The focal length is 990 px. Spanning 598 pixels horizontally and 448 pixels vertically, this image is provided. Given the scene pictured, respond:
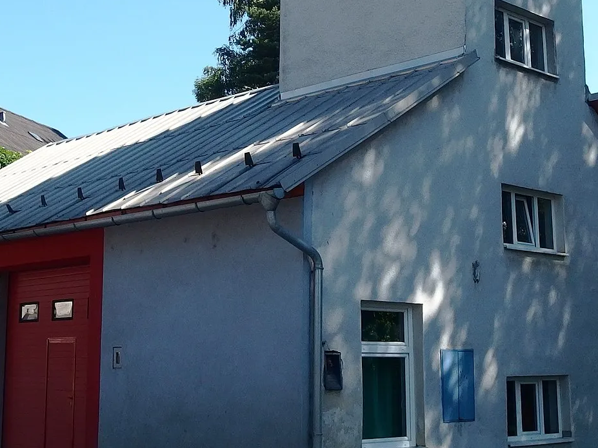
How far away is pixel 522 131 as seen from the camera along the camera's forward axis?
14606 millimetres

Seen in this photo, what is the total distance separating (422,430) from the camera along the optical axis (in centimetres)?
1219

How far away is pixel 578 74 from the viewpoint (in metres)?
16.1

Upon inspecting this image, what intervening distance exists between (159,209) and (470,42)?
202 inches

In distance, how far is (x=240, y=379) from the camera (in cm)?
1163

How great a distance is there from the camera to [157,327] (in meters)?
12.8

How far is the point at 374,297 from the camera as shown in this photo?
463 inches

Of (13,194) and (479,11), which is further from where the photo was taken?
(13,194)

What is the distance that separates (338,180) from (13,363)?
7.63 metres

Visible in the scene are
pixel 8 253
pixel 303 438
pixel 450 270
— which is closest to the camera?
pixel 303 438

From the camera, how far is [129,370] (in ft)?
43.2

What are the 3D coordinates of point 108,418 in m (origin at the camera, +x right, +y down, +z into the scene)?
(-2.54, 2.58, 13.33)

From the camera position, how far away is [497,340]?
13518mm

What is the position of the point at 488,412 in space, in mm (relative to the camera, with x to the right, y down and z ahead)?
(2432, 2428, 13231)

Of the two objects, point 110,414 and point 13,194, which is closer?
point 110,414

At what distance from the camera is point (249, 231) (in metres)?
11.7

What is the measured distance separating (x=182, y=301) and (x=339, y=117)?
10.6 feet

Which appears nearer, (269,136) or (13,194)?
(269,136)

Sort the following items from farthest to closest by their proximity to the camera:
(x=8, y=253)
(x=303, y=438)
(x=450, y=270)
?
(x=8, y=253) → (x=450, y=270) → (x=303, y=438)

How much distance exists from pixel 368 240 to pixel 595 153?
19.7 feet

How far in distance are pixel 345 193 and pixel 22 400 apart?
24.5ft

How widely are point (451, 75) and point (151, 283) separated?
4801mm

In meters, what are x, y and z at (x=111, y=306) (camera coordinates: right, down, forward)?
(-2.56, 1.12, 13.54)
